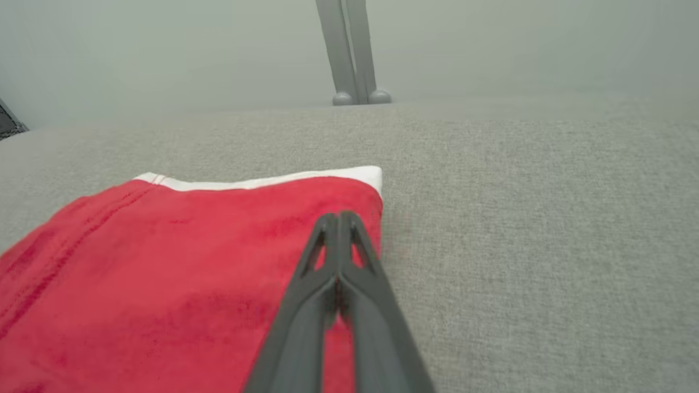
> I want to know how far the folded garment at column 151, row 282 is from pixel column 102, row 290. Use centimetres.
2.3
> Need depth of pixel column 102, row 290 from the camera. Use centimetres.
15.0
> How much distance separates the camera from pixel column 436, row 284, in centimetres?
17.8
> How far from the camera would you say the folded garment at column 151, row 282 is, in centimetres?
14.9
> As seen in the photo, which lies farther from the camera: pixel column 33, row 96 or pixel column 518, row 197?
pixel column 33, row 96
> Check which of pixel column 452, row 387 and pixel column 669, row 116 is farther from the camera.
pixel column 669, row 116
